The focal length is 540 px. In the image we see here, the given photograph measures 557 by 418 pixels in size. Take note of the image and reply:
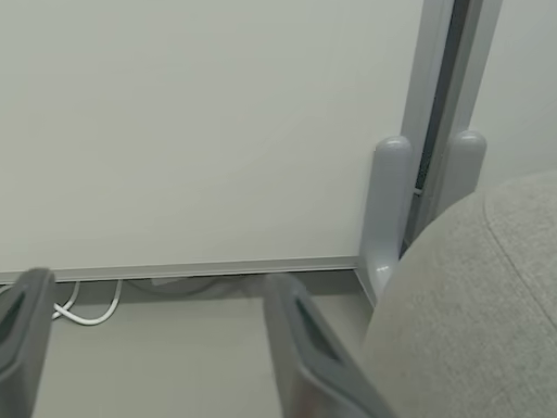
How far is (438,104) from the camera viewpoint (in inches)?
24.96

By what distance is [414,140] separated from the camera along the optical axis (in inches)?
25.17

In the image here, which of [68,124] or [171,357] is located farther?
[171,357]

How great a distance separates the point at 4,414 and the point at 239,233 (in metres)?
0.598

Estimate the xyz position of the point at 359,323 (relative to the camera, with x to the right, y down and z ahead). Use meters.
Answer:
(0.103, 0.150, 0.724)

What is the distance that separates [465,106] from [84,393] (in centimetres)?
53.2

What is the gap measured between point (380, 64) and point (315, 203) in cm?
16.8

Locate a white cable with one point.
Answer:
(64, 308)

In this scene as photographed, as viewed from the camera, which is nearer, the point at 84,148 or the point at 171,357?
the point at 84,148

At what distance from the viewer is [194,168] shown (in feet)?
2.005

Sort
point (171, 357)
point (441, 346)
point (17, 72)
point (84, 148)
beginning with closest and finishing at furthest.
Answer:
1. point (441, 346)
2. point (17, 72)
3. point (84, 148)
4. point (171, 357)

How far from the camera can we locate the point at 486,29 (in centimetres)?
58.6

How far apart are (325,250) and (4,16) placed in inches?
17.83

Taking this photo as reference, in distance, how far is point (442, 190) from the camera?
0.671 m

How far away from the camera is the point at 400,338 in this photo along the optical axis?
1.092 feet

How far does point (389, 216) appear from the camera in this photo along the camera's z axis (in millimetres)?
680

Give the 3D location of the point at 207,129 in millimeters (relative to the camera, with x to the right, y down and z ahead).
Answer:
(-79, -87, 590)

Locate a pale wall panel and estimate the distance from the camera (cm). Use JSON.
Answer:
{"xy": [15, 68], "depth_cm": 51.9}

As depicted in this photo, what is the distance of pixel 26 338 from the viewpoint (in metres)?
0.078
